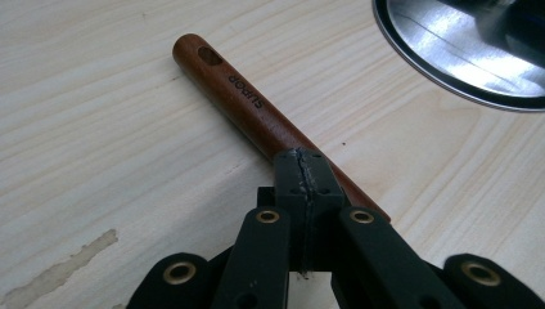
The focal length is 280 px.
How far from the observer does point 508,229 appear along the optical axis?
0.123 metres

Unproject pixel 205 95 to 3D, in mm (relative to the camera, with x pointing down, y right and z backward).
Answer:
(-30, -34, -141)

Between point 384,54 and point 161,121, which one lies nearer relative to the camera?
point 161,121

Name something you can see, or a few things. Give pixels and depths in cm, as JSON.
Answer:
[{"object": "brown wooden handle", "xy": [243, 102], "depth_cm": 12.2}, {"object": "pale stain", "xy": [58, 271], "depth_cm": 9.9}]

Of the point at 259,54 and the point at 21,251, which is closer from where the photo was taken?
the point at 21,251

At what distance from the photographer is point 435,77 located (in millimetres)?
160

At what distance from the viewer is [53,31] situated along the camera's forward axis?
0.497 feet

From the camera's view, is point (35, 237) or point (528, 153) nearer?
point (35, 237)

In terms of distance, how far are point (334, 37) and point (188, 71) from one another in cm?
9.1

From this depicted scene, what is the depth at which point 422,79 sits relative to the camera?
6.31 inches

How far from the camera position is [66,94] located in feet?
0.439

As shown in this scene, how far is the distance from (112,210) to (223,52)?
0.322ft

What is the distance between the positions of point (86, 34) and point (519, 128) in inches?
9.57

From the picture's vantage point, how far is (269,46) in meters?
0.161

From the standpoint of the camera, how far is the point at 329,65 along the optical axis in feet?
0.520

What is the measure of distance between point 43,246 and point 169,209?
0.046 m

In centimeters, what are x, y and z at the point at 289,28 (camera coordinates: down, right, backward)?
(-7.6, 1.0, -16.9)

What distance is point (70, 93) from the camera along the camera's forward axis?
13.5cm
